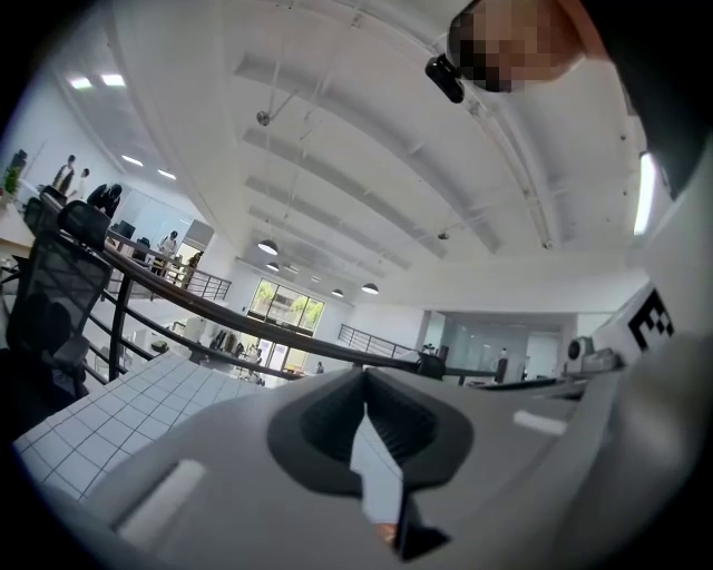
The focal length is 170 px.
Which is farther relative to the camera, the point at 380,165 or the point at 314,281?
the point at 314,281

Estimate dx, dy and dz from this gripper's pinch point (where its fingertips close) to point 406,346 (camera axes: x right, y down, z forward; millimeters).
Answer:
(1295, 1726, 4404)

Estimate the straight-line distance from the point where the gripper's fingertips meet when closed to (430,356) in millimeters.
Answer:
1183

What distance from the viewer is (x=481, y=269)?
3630 millimetres

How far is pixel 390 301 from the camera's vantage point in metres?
5.508

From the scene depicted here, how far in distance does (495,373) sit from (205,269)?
720.8 centimetres

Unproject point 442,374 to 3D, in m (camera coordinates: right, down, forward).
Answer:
(0.618, 0.678, 1.094)

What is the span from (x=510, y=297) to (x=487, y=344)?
178.8 centimetres

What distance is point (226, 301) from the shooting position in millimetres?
5261

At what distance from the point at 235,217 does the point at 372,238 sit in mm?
4191

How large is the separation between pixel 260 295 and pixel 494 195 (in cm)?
710.0

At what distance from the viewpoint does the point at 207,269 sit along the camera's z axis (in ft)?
12.830

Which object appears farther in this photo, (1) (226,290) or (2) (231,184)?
(1) (226,290)

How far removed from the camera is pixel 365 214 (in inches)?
152.74

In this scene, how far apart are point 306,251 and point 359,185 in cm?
359.9

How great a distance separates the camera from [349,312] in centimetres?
672.0

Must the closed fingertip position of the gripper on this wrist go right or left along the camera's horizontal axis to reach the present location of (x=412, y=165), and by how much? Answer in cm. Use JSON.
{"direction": "right", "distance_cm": 77.2}

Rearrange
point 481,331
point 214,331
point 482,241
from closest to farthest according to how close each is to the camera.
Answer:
point 482,241 < point 481,331 < point 214,331

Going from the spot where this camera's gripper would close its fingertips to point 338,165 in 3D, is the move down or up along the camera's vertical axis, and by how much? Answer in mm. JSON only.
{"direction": "up", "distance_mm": 2327}

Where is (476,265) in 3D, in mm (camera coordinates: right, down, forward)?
(2967, -485, 3783)

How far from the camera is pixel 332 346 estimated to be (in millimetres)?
898

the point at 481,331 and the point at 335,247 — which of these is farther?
the point at 335,247

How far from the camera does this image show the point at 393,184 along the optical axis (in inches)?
111.62

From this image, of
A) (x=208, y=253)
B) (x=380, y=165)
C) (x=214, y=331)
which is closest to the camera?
(x=380, y=165)

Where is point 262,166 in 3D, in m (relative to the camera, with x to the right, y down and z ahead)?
(-2.250, -2.722, 3.063)

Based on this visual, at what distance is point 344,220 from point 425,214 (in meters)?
2.140

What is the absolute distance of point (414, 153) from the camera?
2079mm
